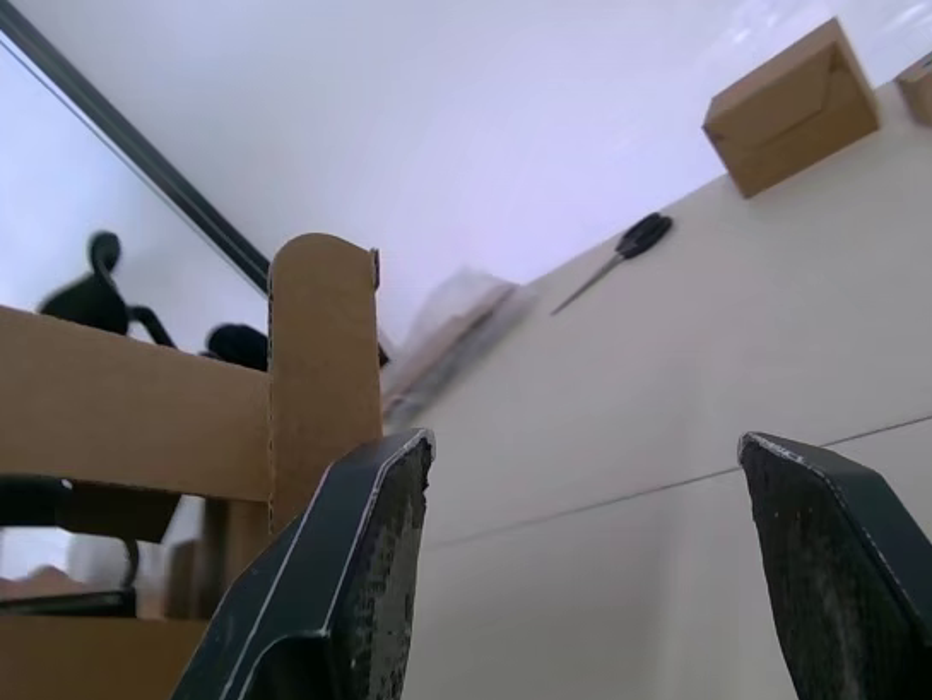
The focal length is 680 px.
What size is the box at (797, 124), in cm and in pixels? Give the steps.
True size ≈ 8.5 cm
Edge pixels: (764, 63), (817, 161)
Apparent size = √((817 - 764)² + (161 - 63)²) = 111 px
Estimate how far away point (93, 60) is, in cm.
88.9
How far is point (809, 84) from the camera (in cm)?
46.0
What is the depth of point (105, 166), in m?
0.936
